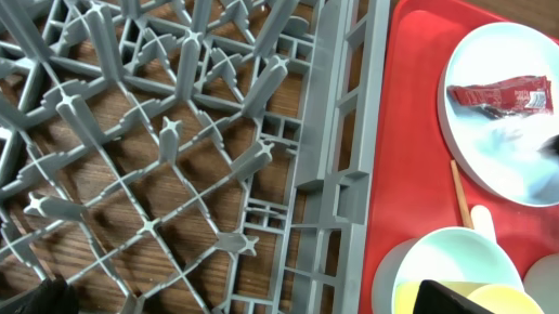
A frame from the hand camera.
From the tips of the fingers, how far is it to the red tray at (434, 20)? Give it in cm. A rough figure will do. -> 37
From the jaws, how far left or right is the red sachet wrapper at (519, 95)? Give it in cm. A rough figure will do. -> 27 to the right
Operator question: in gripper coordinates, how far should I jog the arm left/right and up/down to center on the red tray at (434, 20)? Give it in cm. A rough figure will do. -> 19 to the right, then 6 up
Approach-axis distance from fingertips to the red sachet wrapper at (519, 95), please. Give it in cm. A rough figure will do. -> 27
